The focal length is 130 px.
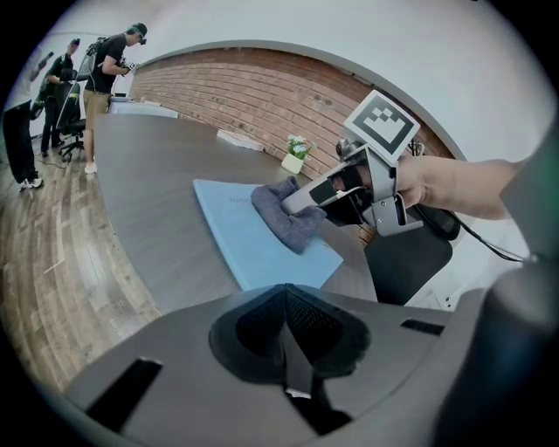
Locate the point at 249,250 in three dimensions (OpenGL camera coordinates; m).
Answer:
(-0.034, -0.031, -0.136)

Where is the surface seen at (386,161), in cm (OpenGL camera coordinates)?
(10.1, 5.8, -10.1)

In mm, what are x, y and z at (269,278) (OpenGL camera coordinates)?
(-12, -56, -121)

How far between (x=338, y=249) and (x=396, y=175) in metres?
0.179

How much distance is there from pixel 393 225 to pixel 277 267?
146 millimetres

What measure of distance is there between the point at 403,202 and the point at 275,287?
0.570 ft

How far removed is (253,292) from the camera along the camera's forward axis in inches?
3.60

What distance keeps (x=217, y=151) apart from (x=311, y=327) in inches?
18.33

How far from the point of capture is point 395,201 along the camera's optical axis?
131 millimetres

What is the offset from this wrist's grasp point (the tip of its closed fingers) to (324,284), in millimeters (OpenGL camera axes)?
(46, -27, -44)

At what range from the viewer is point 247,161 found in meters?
0.422

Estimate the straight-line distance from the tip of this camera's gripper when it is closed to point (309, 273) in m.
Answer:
0.049

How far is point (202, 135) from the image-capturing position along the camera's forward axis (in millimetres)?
449

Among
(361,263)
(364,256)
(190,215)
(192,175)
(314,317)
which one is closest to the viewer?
(314,317)

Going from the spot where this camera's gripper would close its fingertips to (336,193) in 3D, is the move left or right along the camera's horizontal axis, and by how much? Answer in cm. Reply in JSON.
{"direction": "right", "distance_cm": 5.3}

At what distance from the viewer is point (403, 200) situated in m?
0.125

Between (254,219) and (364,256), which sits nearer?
(254,219)

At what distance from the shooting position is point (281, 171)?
535 millimetres

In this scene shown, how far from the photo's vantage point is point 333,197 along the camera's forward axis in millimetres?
142

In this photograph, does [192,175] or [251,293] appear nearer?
[251,293]

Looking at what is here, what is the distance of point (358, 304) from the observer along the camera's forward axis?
0.066m

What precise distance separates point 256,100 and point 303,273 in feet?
3.335

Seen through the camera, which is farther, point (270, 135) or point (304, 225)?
point (270, 135)

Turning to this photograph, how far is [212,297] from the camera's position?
0.289 feet

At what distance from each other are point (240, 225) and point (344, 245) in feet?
0.748

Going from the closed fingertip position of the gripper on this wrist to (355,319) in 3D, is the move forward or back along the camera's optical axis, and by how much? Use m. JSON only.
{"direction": "back", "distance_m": 0.057}

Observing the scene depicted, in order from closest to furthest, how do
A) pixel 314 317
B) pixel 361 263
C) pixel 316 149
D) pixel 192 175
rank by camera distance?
1. pixel 314 317
2. pixel 192 175
3. pixel 361 263
4. pixel 316 149
